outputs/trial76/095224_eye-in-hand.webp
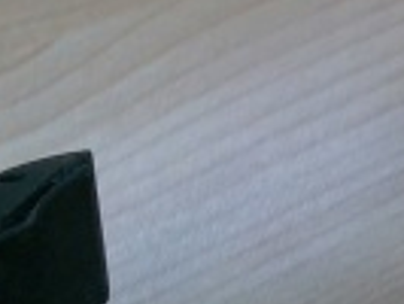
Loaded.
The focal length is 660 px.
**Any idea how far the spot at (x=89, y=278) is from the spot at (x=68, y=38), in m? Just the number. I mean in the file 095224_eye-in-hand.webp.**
0.099

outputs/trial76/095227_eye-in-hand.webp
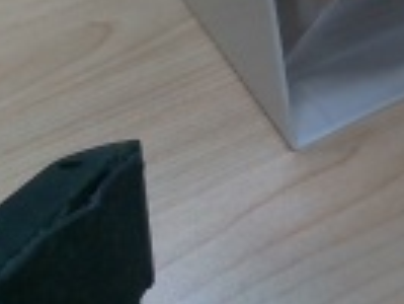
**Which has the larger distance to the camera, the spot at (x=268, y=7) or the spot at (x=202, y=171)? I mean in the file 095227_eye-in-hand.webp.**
spot at (x=202, y=171)

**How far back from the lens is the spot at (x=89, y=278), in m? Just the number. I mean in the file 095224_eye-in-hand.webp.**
0.088

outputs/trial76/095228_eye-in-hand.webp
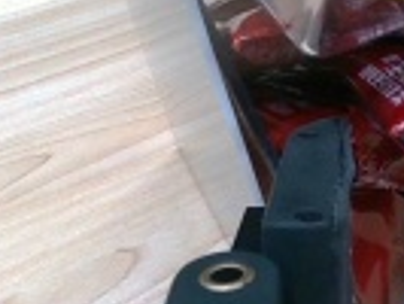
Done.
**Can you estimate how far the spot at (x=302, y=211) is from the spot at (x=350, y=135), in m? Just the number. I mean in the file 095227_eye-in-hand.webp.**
0.033

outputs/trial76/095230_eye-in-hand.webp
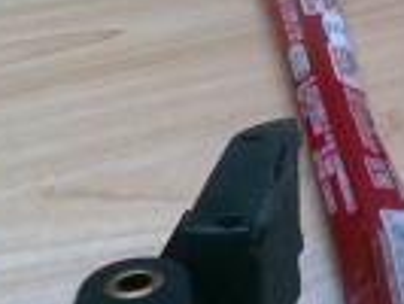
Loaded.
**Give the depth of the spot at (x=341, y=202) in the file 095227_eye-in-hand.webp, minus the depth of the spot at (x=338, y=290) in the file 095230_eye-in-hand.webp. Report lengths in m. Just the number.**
0.044

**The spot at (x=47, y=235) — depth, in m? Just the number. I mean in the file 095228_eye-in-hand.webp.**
0.256

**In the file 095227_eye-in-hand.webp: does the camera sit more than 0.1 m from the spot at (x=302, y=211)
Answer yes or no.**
yes

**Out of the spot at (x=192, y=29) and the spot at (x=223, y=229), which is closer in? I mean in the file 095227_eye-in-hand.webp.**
spot at (x=223, y=229)

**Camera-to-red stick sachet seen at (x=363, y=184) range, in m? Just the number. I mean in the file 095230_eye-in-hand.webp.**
0.158

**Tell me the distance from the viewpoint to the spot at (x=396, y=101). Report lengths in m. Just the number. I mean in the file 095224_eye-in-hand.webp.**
0.152

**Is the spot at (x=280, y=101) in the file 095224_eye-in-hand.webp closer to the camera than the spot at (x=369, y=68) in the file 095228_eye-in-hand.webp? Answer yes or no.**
no

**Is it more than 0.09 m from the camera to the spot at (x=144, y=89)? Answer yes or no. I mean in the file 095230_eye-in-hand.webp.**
yes

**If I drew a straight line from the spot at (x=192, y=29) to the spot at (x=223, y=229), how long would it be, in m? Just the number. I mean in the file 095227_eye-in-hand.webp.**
0.087

